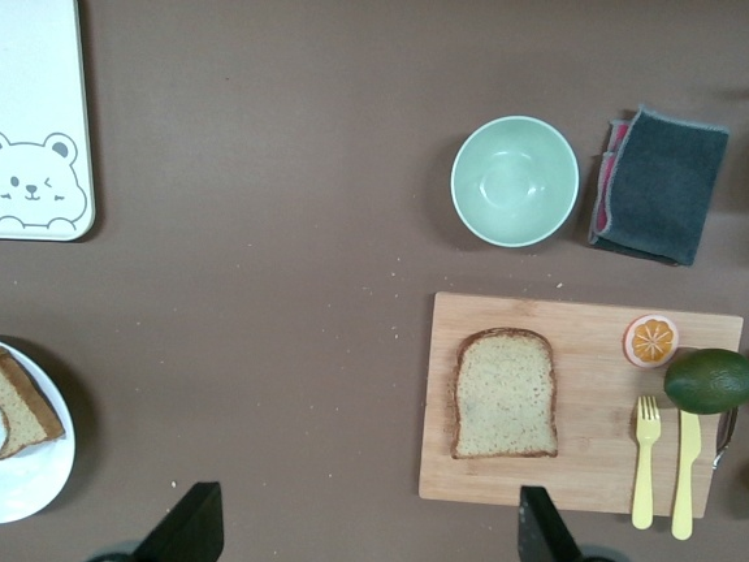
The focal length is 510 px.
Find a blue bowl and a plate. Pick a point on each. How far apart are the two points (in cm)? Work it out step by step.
Blue bowl: pixel (514, 169), depth ~ 50.6 cm
Plate: pixel (25, 480), depth ~ 57.7 cm
Offset across the image ~ 64.6 cm
Depth offset = 57.7 - 50.6 = 7.1 cm
Total distance = sqrt(offset across the image**2 + depth offset**2) = sqrt(64.6**2 + 7.1**2) = 65.0 cm
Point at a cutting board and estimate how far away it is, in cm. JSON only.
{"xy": [601, 384], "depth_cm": 54.4}
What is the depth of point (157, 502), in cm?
60.1
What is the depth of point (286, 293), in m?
0.55
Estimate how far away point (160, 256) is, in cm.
54.6
